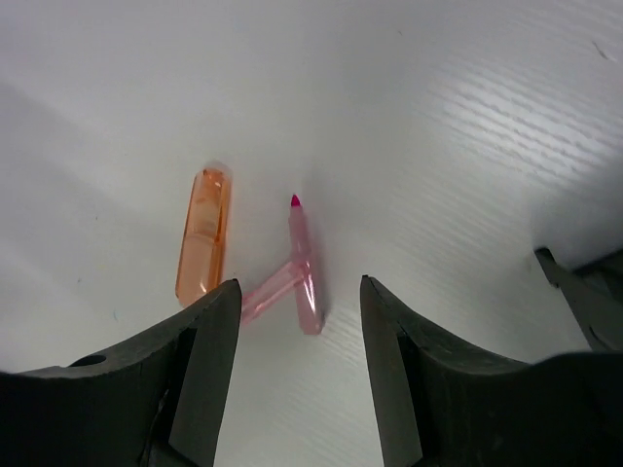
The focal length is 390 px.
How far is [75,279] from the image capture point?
0.271m

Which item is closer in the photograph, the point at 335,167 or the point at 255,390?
the point at 335,167

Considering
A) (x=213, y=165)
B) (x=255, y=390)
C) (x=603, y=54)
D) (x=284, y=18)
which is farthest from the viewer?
(x=255, y=390)

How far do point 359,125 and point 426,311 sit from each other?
10.9 cm

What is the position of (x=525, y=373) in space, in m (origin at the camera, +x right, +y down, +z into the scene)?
(0.022, 0.014, 0.040)

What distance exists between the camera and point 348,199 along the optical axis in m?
0.215

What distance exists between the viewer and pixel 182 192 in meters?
0.239

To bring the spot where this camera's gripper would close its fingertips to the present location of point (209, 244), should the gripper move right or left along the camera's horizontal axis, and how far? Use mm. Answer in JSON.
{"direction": "left", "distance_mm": 56}

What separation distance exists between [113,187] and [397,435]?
0.775 ft

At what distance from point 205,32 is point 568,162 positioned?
0.205 metres

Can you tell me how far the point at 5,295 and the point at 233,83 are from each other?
0.793 ft

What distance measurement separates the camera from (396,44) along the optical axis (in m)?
0.195

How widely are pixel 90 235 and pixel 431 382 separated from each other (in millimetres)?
266

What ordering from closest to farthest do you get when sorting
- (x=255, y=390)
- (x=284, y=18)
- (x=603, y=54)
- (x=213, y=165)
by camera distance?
(x=603, y=54), (x=284, y=18), (x=213, y=165), (x=255, y=390)

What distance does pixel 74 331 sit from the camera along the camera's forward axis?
28.0cm

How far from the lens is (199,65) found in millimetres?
222

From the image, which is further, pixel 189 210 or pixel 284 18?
pixel 189 210

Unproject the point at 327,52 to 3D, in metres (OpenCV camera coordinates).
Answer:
(0.008, -0.098, 0.204)

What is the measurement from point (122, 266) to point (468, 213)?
0.727ft

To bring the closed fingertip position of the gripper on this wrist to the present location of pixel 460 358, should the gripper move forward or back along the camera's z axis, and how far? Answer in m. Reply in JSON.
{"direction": "back", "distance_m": 0.076}

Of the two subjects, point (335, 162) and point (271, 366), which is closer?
point (335, 162)

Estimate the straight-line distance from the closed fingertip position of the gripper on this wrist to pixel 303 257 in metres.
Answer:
0.076

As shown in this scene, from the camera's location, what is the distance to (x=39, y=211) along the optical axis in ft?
0.881

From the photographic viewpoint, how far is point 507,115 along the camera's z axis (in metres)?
0.189

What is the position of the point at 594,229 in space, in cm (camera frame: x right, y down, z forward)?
(13.9, -0.3, 18.8)

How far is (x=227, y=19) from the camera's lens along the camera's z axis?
8.41 inches

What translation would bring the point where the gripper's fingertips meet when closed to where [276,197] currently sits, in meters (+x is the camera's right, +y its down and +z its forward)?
(-0.016, -0.042, 0.076)
